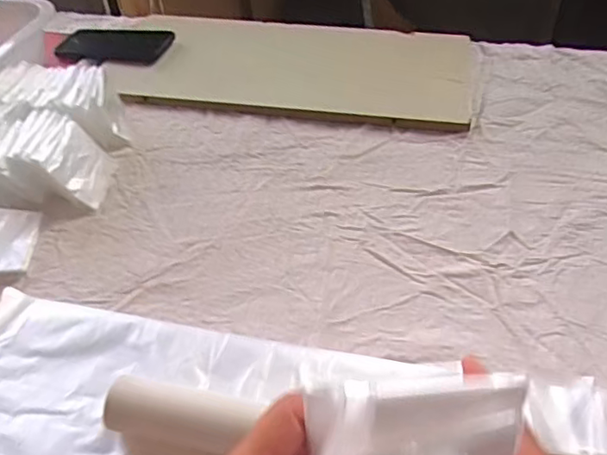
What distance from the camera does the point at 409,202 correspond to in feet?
2.002

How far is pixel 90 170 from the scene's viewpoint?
2.040 ft

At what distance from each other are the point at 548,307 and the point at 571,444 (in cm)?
13.5

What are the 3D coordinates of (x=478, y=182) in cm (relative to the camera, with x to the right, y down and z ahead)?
(18.7, -4.9, 62.7)

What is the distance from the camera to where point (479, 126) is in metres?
0.699

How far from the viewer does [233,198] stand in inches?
24.27

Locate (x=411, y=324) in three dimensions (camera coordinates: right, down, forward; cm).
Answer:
(9.2, 8.3, 49.9)

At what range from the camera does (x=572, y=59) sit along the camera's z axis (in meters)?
0.809

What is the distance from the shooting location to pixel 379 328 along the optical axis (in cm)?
49.7

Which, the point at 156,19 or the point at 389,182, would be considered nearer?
the point at 389,182

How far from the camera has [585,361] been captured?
46.3 centimetres

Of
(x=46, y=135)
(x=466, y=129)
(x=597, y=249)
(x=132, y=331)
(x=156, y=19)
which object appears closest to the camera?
(x=132, y=331)

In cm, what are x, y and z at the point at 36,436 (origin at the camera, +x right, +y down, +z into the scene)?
(-19.4, 15.2, 42.5)

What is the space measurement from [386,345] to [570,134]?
0.377 metres

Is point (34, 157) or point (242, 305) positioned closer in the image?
point (242, 305)

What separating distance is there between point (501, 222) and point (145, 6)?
1.361 meters

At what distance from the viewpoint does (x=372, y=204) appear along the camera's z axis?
60.7cm

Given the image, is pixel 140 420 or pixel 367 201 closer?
pixel 140 420

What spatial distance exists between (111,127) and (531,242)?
0.476 m

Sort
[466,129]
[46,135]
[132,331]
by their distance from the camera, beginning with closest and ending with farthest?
[132,331] → [46,135] → [466,129]

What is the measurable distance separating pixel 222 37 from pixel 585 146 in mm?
516

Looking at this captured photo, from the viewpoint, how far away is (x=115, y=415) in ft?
1.313

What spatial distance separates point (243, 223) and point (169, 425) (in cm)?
23.8
